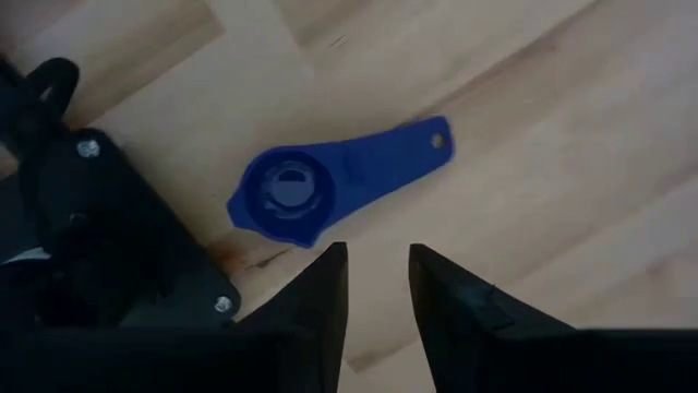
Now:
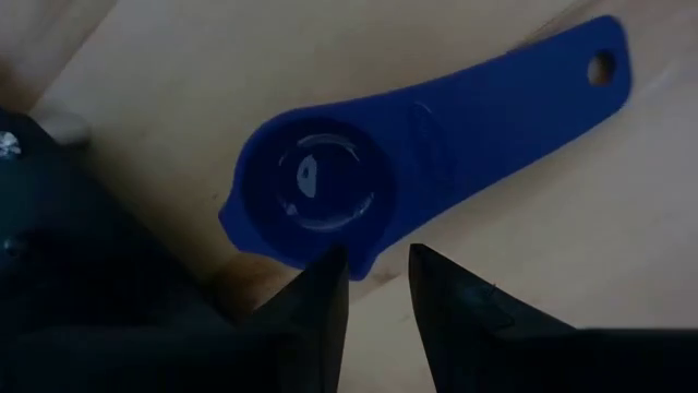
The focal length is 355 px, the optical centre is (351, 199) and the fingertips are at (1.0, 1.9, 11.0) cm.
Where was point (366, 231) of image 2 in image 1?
[316, 218]
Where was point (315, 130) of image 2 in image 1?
[293, 160]
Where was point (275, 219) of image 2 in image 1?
[262, 211]
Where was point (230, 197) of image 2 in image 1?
[235, 195]
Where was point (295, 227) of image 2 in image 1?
[273, 216]
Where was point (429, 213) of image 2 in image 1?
[352, 208]
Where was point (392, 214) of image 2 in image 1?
[331, 209]
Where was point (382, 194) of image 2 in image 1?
[326, 197]
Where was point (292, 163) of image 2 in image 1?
[274, 176]
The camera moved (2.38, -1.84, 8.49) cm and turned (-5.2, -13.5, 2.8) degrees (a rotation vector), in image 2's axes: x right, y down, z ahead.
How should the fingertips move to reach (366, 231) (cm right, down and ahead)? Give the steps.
Same point in image 1: (316, 218)
Lens distortion: small
Corrected for the turn = (316, 218) rotated by (5.2, 13.5, -2.8) degrees = (400, 185)
Disparity in y = 185 - 231 = -46 px
Pixels from centre = 185 - 199 = -14 px
Depth = (focal length × move down - pixels from centre × move ahead) / disparity = (355 × (-1.84) - (-14) × 8.49) / (-46) = (-653.2 - (-118.86)) / (-46) = -534.34 / (-46) = 11.6 cm
Right of the camera = (x - centre x) × depth / focal length = (366 - 351) × 11.6 / 355 = 0.5 cm
Down from the camera = (y - centre y) × depth / focal length = (231 - 199) × 11.6 / 355 = 1.0 cm
Offset = (right, down, depth) - fingertips = (0.5, 1.0, 11.6) - (1.0, 1.9, 11.0) = (-0.5, -0.9, 0.6) cm
Is that point where the fingertips would close? maybe
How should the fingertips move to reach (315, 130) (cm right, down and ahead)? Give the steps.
Same point in image 1: (293, 160)
Lens distortion: small
Corrected for the turn = (293, 160) rotated by (5.2, 13.5, -2.8) degrees = (374, 128)
Disparity in x = 374 - 315 = 59 px
Pixels from centre = 374 - 351 = 23 px
Depth = (focal length × move right - pixels from centre × move ahead) / disparity = (355 × 2.38 - 23 × 8.49) / 59 = (844.9 - 195.27) / 59 = 649.63 / 59 = 11.0 cm
Right of the camera = (x - centre x) × depth / focal length = (315 - 351) × 11.0 / 355 = -1.1 cm
Down from the camera = (y - centre y) × depth / focal length = (130 - 199) × 11.0 / 355 = -2.1 cm
Offset = (right, down, depth) - fingertips = (-1.1, -2.1, 11.0) - (1.0, 1.9, 11.0) = (-2.1, -4.0, 0.0) cm
Is that point where the fingertips would close? no
